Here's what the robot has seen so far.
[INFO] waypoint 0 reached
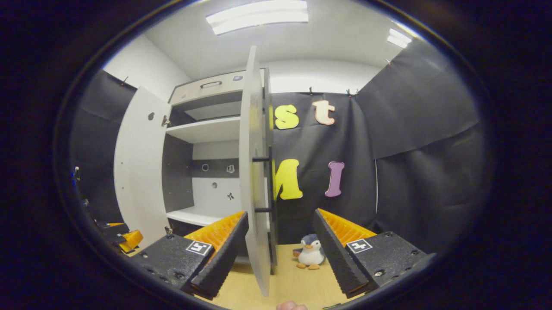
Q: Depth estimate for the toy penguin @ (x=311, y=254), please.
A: 50.4 centimetres
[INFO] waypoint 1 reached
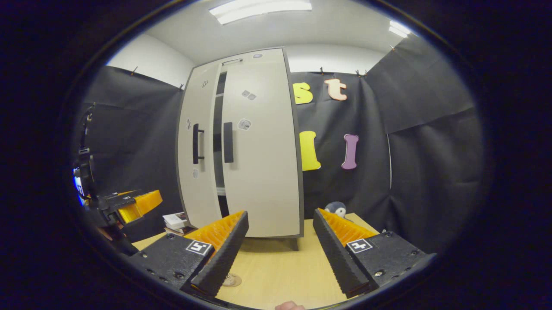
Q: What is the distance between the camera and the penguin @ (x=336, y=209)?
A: 54.0 centimetres
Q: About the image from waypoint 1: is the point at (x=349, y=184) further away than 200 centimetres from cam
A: No
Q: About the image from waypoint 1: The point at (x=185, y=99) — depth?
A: 49.2 centimetres
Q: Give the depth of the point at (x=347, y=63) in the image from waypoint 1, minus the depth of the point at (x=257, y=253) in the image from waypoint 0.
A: 75.9 centimetres
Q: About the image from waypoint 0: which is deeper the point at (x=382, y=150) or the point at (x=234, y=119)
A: The point at (x=382, y=150)
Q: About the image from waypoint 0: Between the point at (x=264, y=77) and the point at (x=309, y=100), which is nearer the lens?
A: The point at (x=264, y=77)
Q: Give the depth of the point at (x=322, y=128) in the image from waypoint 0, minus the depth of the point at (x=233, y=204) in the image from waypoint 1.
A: 49.1 centimetres
